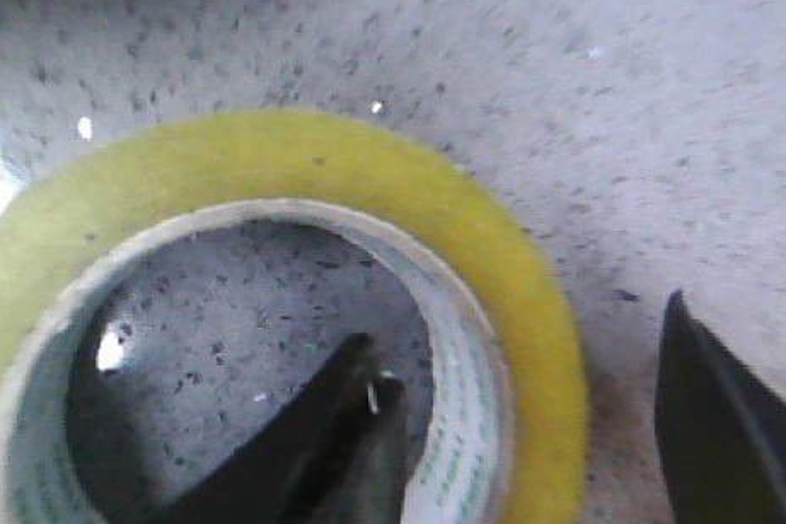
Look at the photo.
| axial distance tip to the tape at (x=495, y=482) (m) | 0.02 |
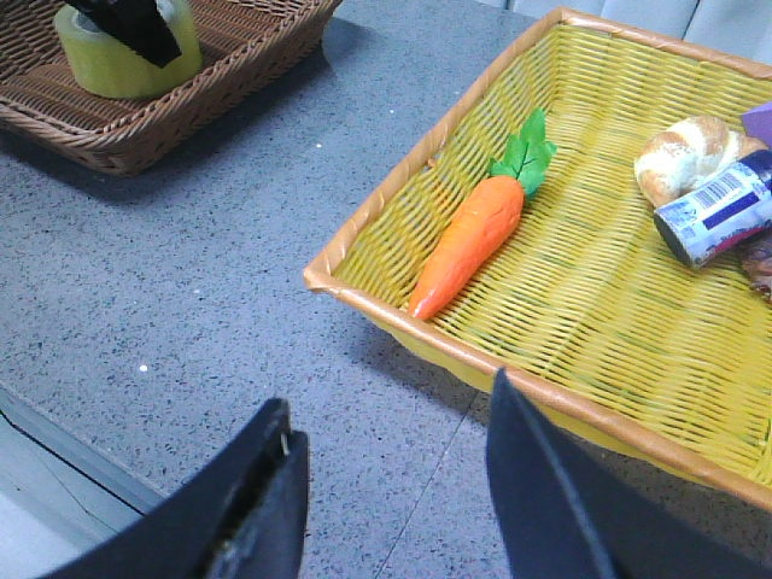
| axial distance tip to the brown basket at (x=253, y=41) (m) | 0.42 |
